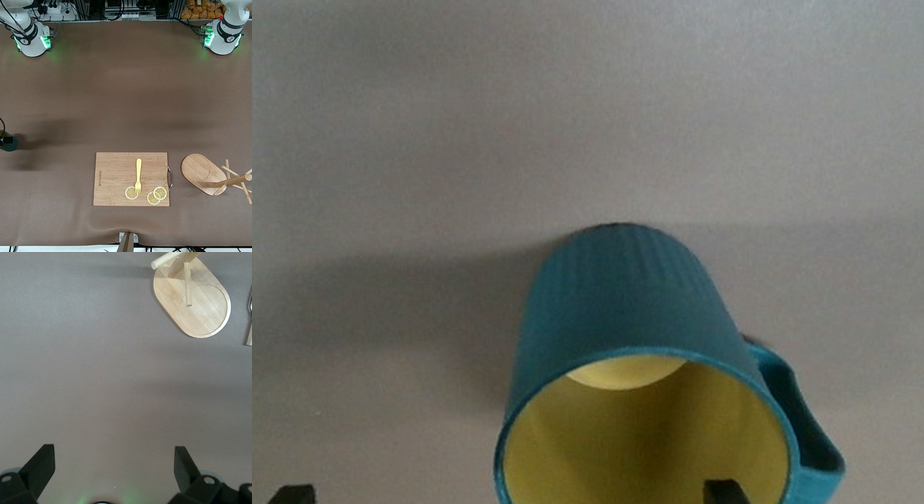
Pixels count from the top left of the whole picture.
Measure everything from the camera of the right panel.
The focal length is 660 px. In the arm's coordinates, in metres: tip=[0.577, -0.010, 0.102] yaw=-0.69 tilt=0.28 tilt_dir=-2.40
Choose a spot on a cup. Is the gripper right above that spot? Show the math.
Cup: pixel (646, 421)
Spot straight below the gripper: (519, 440)
Error right in the picture ≈ 0.043 m
Error up in the picture ≈ -0.045 m (as if seen from straight overhead; perspective puts the point's pixel above the landing spot)
Picture right, in the arm's axes = (cos(yaw), sin(yaw)) = (cos(-0.69), sin(-0.69)) = (0.771, -0.637)
Picture up, in the arm's axes = (-sin(yaw), cos(yaw)) = (0.637, 0.771)
Move = error right × picture right + error up × picture up = 0.043 × (0.771, -0.637) + (-0.045) × (0.637, 0.771) = (0.004, -0.062) m
Target = tip + move = (0.577, -0.010) + (0.004, -0.062) = (0.581, -0.072) m
Distance to move = √(0.004² + (-0.062)²) = 0.062 m
Lined up (within 0.02 m)? 0.062 ≥ 0.02, so no
